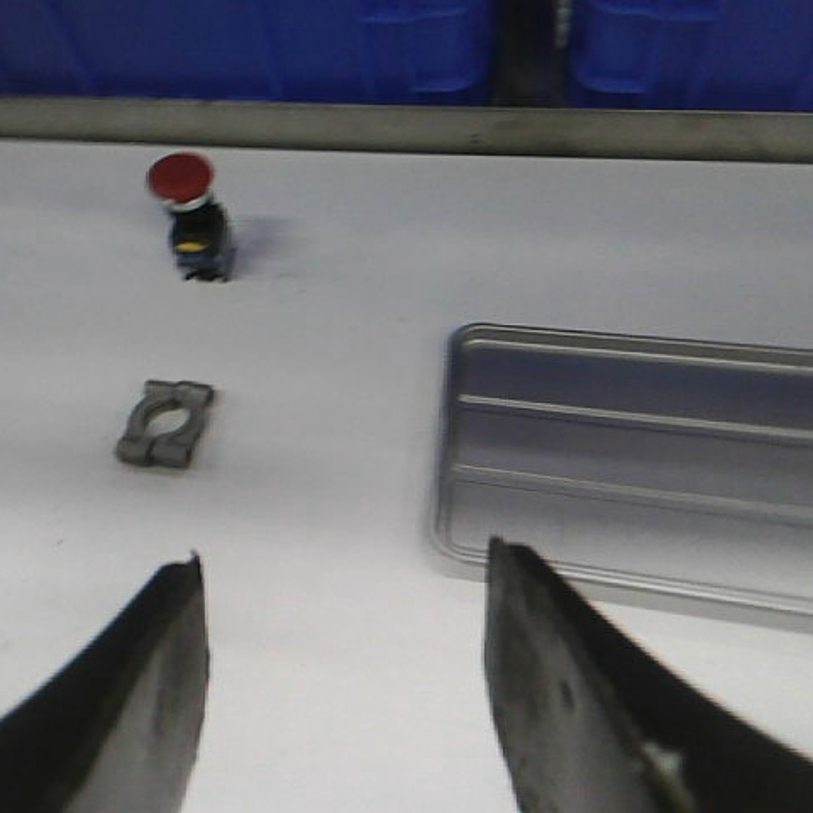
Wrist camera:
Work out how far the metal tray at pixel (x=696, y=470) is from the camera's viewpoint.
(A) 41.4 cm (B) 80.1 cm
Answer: (A) 41.4 cm
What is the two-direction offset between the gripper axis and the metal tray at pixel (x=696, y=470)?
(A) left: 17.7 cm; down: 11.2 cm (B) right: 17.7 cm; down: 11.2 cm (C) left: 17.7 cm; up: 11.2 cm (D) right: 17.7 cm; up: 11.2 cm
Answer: (B) right: 17.7 cm; down: 11.2 cm
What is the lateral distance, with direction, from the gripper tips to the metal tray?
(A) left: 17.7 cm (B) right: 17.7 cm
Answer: (B) right: 17.7 cm
